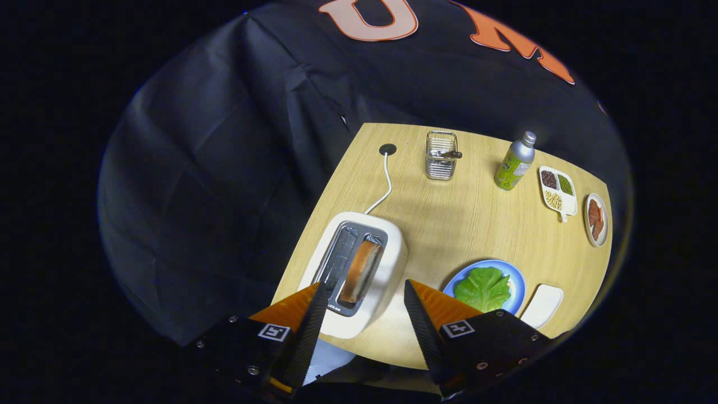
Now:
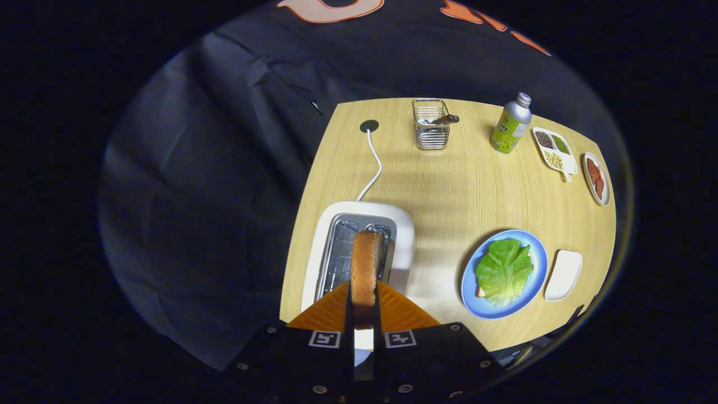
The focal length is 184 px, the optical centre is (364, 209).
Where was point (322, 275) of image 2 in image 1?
[319, 272]
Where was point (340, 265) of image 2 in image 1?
[338, 263]
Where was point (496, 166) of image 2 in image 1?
[494, 201]
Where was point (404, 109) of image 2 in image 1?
[422, 138]
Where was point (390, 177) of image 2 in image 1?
[396, 198]
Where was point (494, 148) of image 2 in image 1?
[496, 184]
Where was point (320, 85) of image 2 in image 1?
[351, 101]
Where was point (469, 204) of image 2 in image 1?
[461, 232]
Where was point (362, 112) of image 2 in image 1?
[383, 135]
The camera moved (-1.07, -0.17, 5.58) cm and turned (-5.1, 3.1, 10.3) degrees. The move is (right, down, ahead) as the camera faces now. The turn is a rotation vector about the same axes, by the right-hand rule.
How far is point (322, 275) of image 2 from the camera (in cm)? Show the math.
Match in image 1: (319, 272)
Lens distortion: too large to triangulate
Estimated depth: about 21.8 cm
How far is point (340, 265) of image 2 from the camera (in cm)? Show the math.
Match in image 1: (338, 263)
Lens distortion: too large to triangulate
Estimated depth: about 21.9 cm
